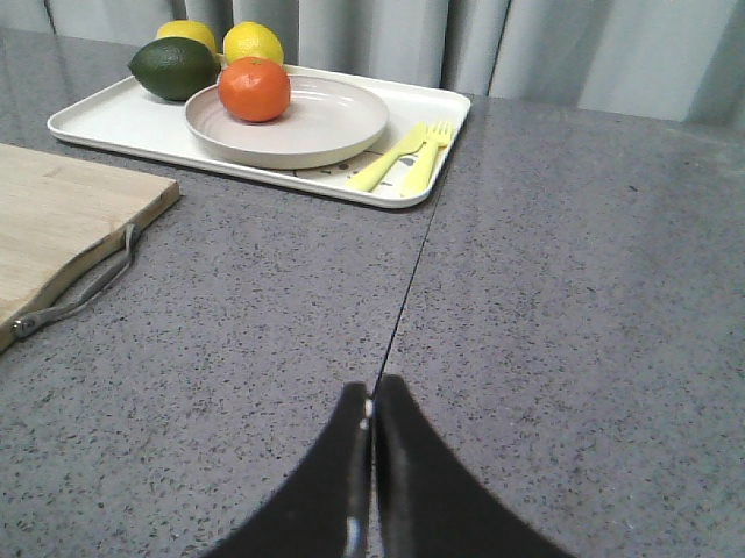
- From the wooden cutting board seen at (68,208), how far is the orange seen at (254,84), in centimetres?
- 21.7 cm
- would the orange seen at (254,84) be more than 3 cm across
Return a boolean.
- true
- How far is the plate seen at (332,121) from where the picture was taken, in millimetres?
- 613 mm
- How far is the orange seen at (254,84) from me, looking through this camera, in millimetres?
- 557 mm
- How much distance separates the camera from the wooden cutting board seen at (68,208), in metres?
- 0.428 m
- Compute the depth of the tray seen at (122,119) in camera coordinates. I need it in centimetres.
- 59.2 cm
